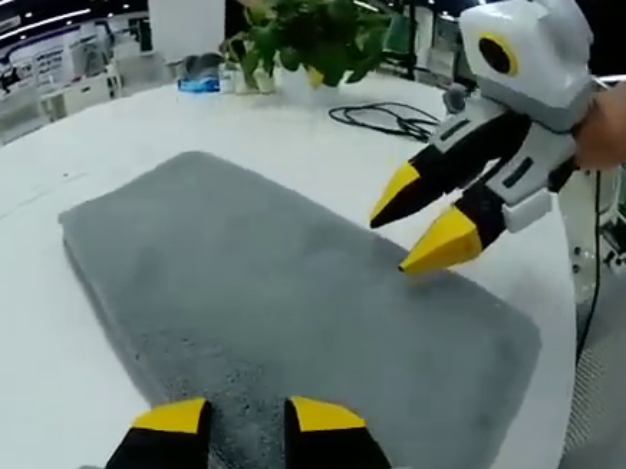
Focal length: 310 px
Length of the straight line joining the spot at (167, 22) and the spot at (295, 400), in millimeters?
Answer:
About 3845 millimeters
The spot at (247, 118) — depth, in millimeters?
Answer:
About 535 millimeters
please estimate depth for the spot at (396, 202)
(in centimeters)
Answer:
About 19.6 centimeters
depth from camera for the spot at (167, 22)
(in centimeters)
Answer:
About 255.8 centimeters
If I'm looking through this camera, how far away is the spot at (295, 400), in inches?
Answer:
About 3.9 inches
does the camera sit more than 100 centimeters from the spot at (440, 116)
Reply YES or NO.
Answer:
NO
